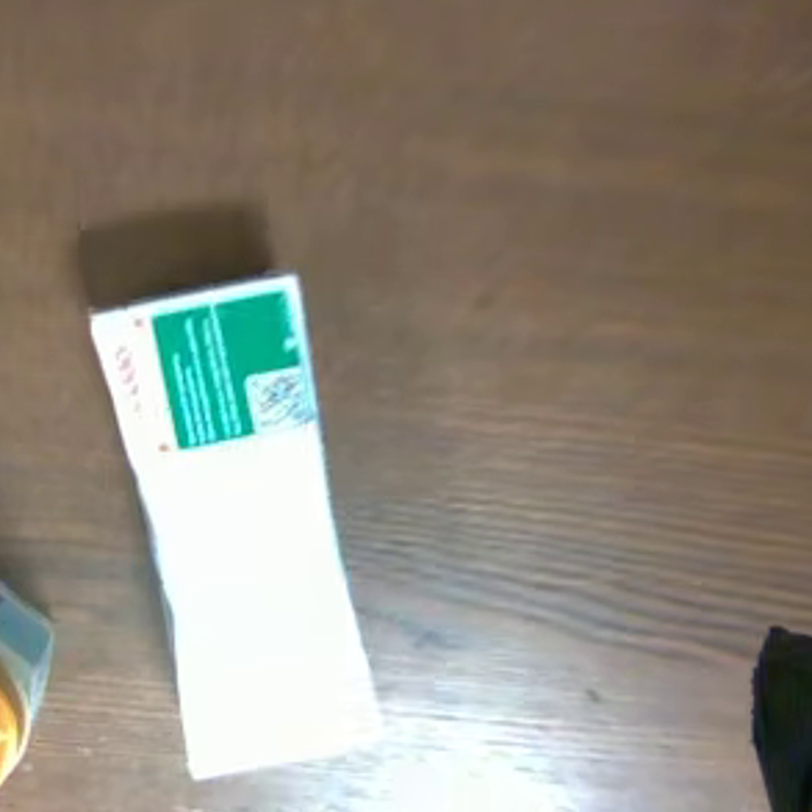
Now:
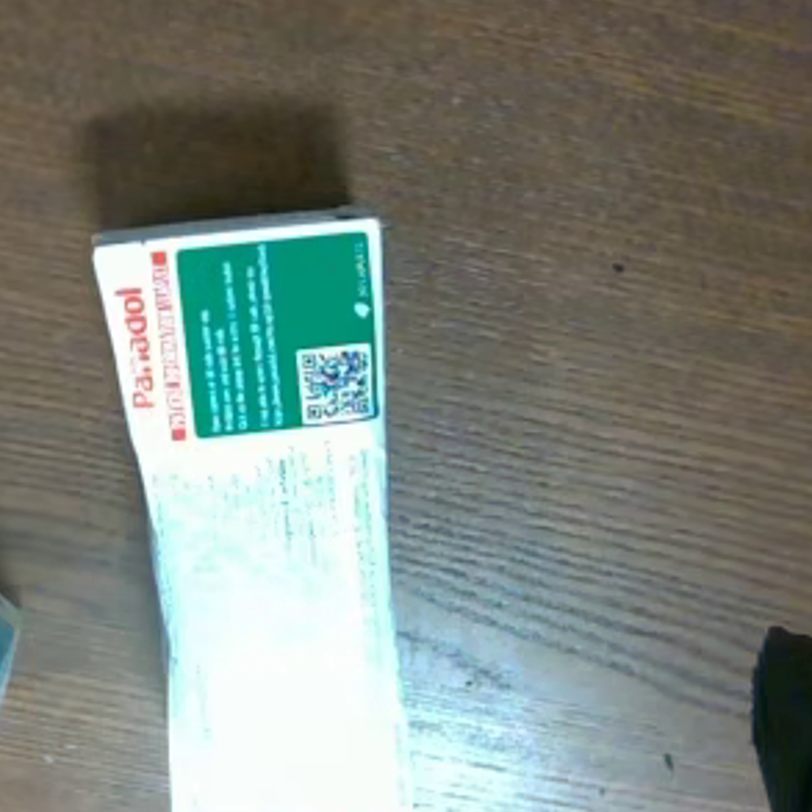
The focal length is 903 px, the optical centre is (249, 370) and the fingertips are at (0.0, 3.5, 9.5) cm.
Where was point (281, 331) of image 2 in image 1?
[232, 364]
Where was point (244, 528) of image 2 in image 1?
[220, 511]
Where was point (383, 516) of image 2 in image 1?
[329, 499]
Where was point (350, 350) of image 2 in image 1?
[286, 373]
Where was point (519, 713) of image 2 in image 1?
[464, 668]
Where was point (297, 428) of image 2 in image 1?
[253, 434]
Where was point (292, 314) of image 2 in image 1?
[239, 351]
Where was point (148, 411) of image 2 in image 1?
[140, 433]
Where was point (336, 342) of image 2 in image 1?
[274, 368]
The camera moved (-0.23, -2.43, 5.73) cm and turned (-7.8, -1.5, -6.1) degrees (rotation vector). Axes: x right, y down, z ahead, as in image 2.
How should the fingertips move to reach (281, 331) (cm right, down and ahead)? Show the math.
In image 1: (232, 364)
Lens distortion: small
Corrected for the turn = (232, 364) rotated by (7.8, 1.5, 6.1) degrees = (263, 240)
Disparity in y = 240 − 331 = -91 px
Pixels from centre = 240 − 370 = -130 px
Depth = (focal length × move down − pixels from centre × move ahead) / disparity = (903 × (-2.43) − (-130) × 5.73) / (-91) = (-2194.29 − (-744.9)) / (-91) = -1449.39 / (-91) = 15.9 cm
Right of the camera = (x − centre x) × depth / focal length = (281 − 249) × 15.9 / 903 = 0.6 cm
Down from the camera = (y − centre y) × depth / focal length = (331 − 370) × 15.9 / 903 = -0.7 cm
Offset = (right, down, depth) − fingertips = (0.6, -0.7, 15.9) − (0.0, 3.5, 9.5) = (0.6, -4.2, 6.4) cm
Between the fingers? no
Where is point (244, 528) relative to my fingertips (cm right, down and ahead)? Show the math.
In image 1: (220, 511)
Lens distortion: small
Corrected for the turn = (220, 511) rotated by (7.8, 1.5, 6.1) degrees = (236, 385)
Disparity in y = 385 − 528 = -143 px
Pixels from centre = 385 − 370 = 15 px
Depth = (focal length × move down − pixels from centre × move ahead) / disparity = (903 × (-2.43) − 15 × 5.73) / (-143) = (-2194.29 − 85.95) / (-143) = -2280.24 / (-143) = 15.9 cm
Right of the camera = (x − centre x) × depth / focal length = (244 − 249) × 15.9 / 903 = -0.1 cm
Down from the camera = (y − centre y) × depth / focal length = (528 − 370) × 15.9 / 903 = 2.8 cm
Offset = (right, down, depth) − fingertips = (-0.1, 2.8, 15.9) − (0.0, 3.5, 9.5) = (-0.1, -0.7, 6.4) cm
Between the fingers? no
